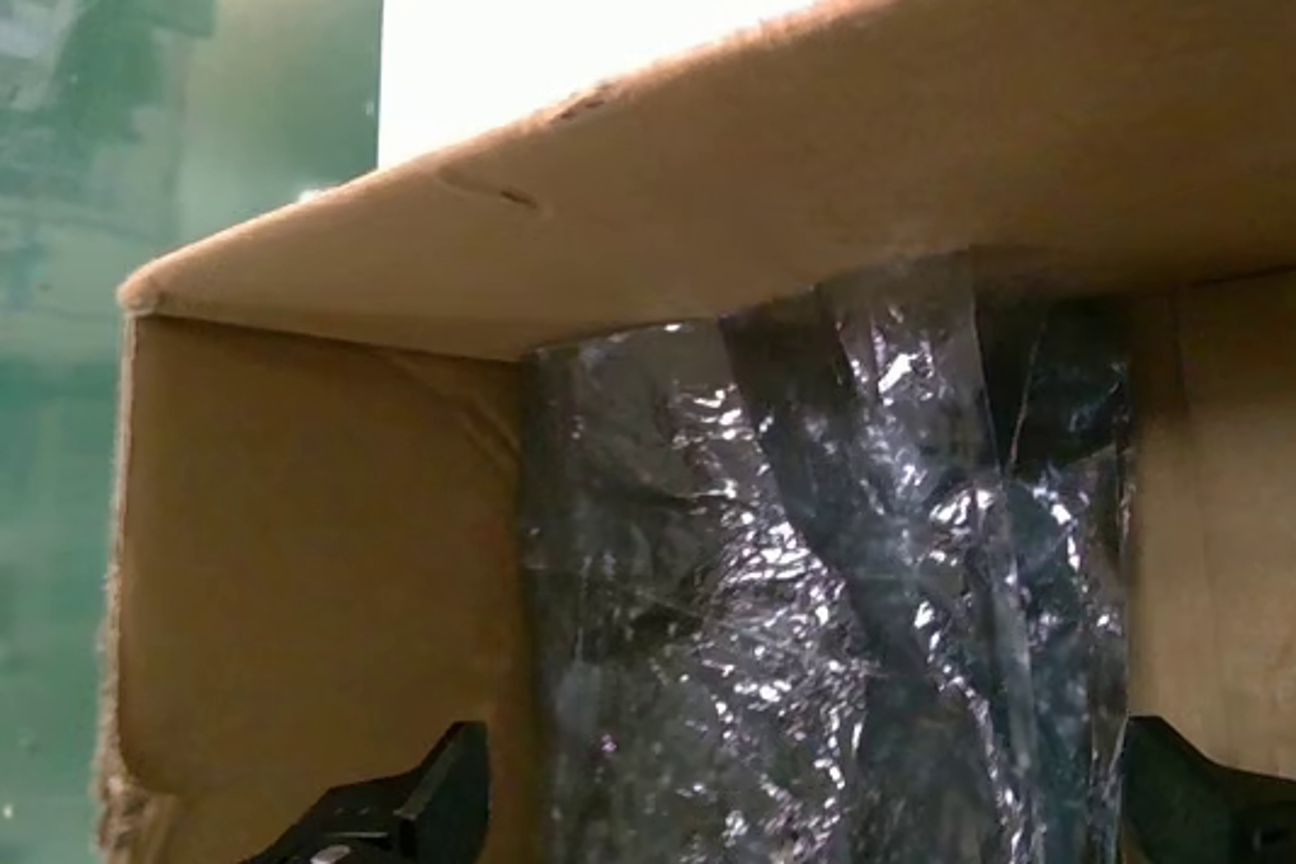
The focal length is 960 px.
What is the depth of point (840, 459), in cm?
21.8
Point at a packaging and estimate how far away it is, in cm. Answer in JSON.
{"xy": [840, 627], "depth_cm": 21.9}
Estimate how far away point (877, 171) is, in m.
0.15
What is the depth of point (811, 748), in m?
0.22
